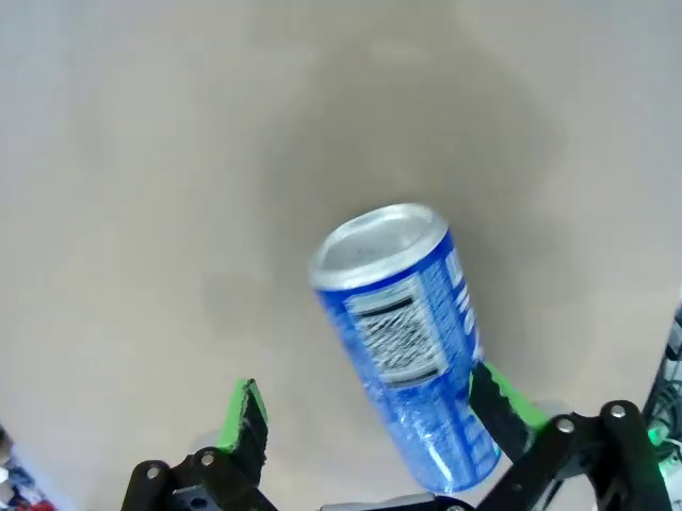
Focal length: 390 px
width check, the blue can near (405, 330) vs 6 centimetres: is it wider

no

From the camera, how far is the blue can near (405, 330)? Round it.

~12 centimetres

